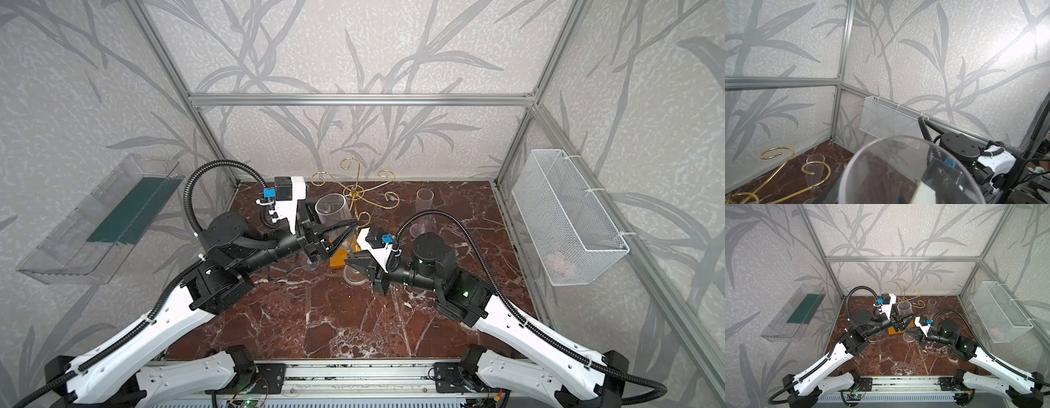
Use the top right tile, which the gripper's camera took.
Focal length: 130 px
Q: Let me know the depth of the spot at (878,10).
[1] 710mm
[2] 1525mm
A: 1
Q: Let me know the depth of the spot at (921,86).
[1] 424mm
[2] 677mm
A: 2
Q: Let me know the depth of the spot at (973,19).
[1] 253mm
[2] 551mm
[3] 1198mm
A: 2
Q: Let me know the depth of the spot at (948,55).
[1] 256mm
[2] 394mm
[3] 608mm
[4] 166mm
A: 3
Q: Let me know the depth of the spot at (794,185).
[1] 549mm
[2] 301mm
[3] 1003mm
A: 1
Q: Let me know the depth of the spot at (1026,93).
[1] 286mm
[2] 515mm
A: 2
